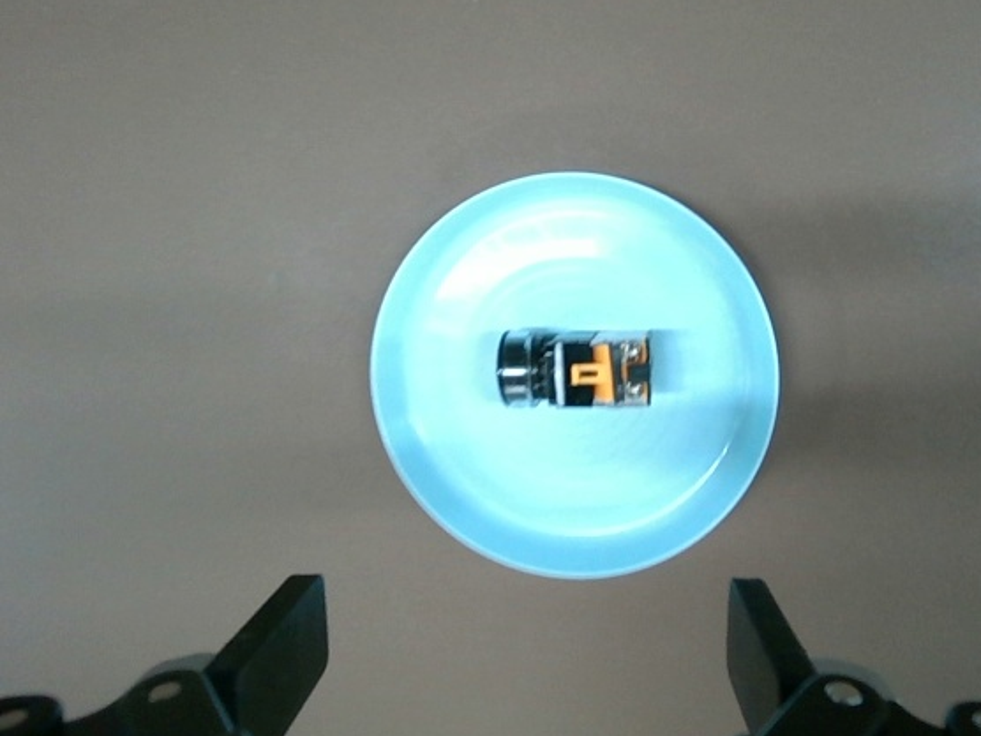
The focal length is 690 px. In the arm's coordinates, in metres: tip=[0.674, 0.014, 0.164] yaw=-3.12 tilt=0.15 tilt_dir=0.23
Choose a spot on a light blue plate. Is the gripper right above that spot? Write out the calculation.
Light blue plate: at (558, 491)
Going straight down, the gripper lands at: (598, 449)
Error right in the picture ≈ -0.020 m
Error up in the picture ≈ -0.021 m
Picture right, in the arm's axes = (cos(yaw), sin(yaw)) = (cos(-3.12), sin(-3.12)) = (-1.000, -0.022)
Picture up, in the arm's axes = (-sin(yaw), cos(yaw)) = (0.022, -1.000)
Move = error right * picture right + error up * picture up = -0.020 * (-1.000, -0.022) + (-0.021) * (0.022, -1.000) = (0.020, 0.021) m
Goal = tip + move = (0.674, 0.014) + (0.020, 0.021) = (0.694, 0.035) m
Length of the move = sqrt(0.020^2 + 0.021^2) = 0.029 m
Lined up (within 0.02 m)? 0.029 >= 0.02, so no
